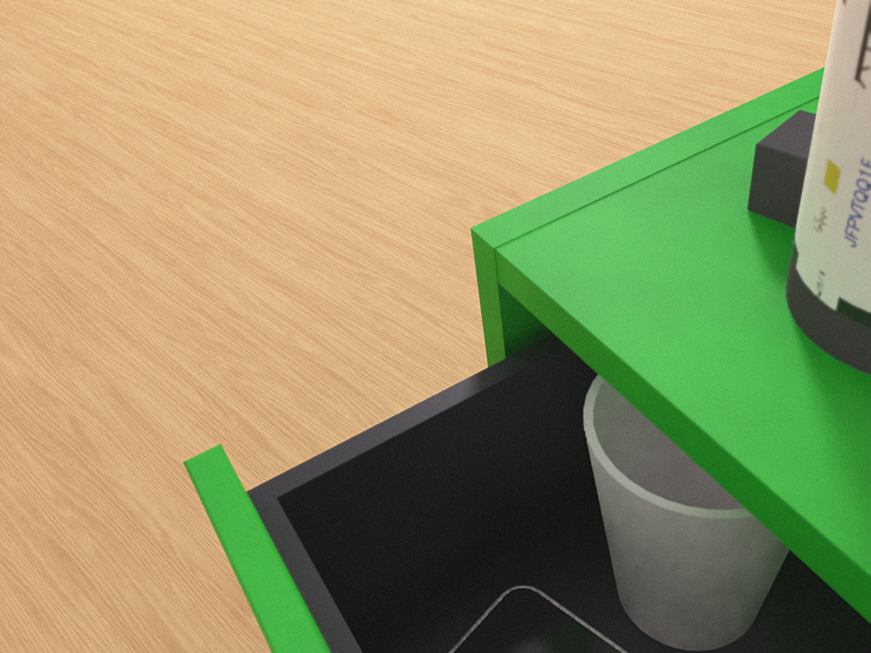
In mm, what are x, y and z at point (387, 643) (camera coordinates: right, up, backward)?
(-18, -121, -335)

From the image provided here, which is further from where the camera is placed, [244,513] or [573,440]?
[573,440]

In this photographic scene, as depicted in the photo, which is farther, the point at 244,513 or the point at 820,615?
the point at 820,615

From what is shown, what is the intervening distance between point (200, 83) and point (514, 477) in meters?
0.902

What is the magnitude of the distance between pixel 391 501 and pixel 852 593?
0.152 meters

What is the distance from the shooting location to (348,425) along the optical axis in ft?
2.082

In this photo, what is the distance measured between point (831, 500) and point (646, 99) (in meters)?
0.788

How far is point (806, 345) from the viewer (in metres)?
0.235

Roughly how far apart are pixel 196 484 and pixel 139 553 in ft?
1.197

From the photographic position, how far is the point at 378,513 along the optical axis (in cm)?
30.1

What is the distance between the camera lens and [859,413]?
216mm

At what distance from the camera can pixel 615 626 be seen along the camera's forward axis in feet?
1.077

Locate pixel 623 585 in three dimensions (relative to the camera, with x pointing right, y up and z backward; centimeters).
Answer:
(6.7, -9.3, -31.4)

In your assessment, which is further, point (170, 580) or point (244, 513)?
point (170, 580)

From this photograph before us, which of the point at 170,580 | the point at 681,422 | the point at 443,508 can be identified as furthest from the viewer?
the point at 170,580

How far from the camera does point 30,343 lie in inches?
29.63

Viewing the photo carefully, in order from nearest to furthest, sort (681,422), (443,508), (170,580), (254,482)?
(681,422) → (443,508) → (170,580) → (254,482)

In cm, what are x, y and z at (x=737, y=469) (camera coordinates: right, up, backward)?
(7.3, -3.5, -21.3)

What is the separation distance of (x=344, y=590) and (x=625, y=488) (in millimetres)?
116

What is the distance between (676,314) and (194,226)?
68.4 cm

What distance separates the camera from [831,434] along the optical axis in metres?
0.213

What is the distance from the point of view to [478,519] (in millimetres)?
334

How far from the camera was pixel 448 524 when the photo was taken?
32.6 cm
